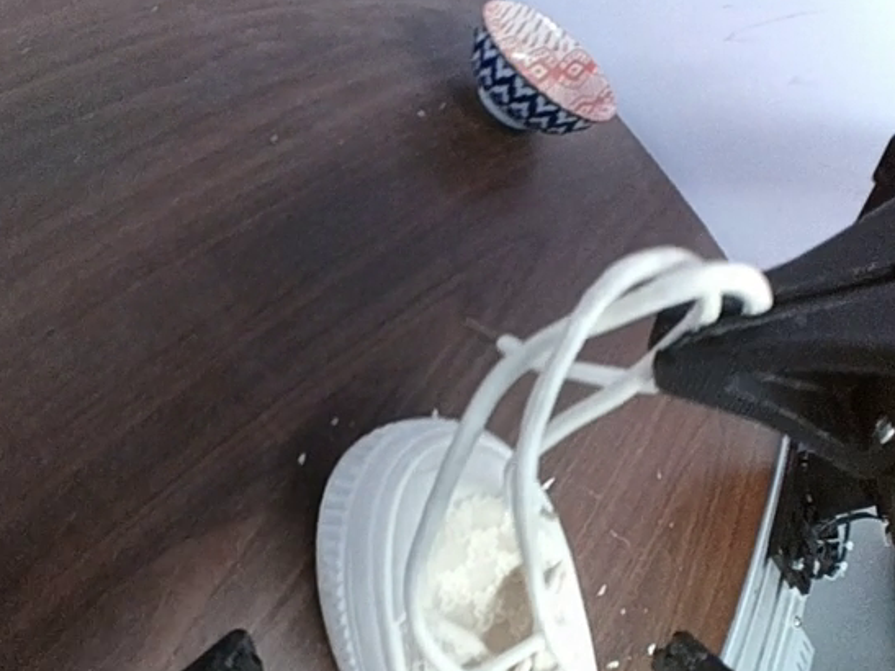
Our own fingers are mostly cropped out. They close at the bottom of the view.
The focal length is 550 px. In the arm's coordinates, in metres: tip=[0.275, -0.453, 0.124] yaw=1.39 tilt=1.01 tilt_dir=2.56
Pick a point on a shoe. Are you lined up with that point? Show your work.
Shoe: at (452, 606)
Going straight down, the gripper lands at: (296, 645)
Gap right in the picture ~ 0.046 m
Gap up in the picture ~ 0.017 m
Picture right, in the arm's axes = (cos(yaw), sin(yaw)) = (cos(1.39), sin(1.39)) = (0.180, 0.984)
Picture up, in the arm's axes = (-sin(yaw), cos(yaw)) = (-0.984, 0.180)
Move = gap right * picture right + gap up * picture up = 0.046 * (0.180, 0.984) + 0.017 * (-0.984, 0.180) = (-0.008, 0.048) m
Target = tip + move = (0.275, -0.453) + (-0.008, 0.048) = (0.267, -0.405) m
Distance to move = sqrt((-0.008)**2 + 0.048**2) = 0.049 m
Lined up (within 0.02 m)? 0.049 >= 0.02, so no
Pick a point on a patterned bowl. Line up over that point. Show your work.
Patterned bowl: at (540, 63)
Going straight down, the gripper lands at: (296, 645)
Gap right in the picture ~ 0.113 m
Gap up in the picture ~ 0.394 m
Picture right, in the arm's axes = (cos(yaw), sin(yaw)) = (cos(1.39), sin(1.39)) = (0.180, 0.984)
Picture up, in the arm's axes = (-sin(yaw), cos(yaw)) = (-0.984, 0.180)
Move = gap right * picture right + gap up * picture up = 0.113 * (0.180, 0.984) + 0.394 * (-0.984, 0.180) = (-0.367, 0.182) m
Target = tip + move = (0.275, -0.453) + (-0.367, 0.182) = (-0.092, -0.271) m
Distance to move = sqrt((-0.367)**2 + 0.182**2) = 0.410 m
Lined up to begin with (within 0.02 m)? 0.410 >= 0.02, so no
